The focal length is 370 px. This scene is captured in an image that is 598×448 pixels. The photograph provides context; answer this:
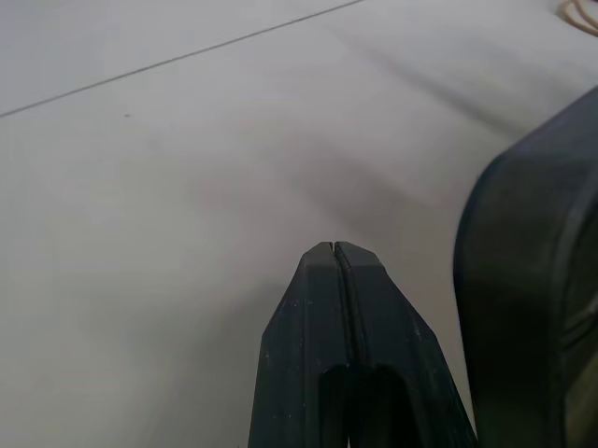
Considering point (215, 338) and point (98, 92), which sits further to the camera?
point (98, 92)

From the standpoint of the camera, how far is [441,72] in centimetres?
21.8

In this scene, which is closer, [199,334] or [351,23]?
[199,334]

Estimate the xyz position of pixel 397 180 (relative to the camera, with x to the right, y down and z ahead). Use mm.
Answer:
(42, -19, 156)

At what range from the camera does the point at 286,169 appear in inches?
5.90

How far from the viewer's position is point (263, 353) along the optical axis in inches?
2.52

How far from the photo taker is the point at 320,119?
0.572 ft

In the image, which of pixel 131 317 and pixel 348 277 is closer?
pixel 348 277

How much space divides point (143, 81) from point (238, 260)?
0.11 m

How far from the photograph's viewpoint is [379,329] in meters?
0.06

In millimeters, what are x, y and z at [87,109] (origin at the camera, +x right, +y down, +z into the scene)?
(-89, -49, 153)

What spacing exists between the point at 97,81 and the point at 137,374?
136mm

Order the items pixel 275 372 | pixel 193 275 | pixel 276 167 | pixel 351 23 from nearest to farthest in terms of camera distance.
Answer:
pixel 275 372 < pixel 193 275 < pixel 276 167 < pixel 351 23

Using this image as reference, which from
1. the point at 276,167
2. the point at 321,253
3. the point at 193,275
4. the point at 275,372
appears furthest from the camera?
the point at 276,167

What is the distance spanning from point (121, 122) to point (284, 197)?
0.08m

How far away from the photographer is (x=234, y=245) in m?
0.12

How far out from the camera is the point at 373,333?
0.204ft

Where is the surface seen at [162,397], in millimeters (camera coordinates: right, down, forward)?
(-34, 43, 92)

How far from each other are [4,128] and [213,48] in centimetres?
10.9

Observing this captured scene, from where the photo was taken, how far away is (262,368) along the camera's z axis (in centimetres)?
6.1

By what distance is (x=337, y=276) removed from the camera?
73 millimetres

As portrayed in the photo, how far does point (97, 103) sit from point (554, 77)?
0.879 ft
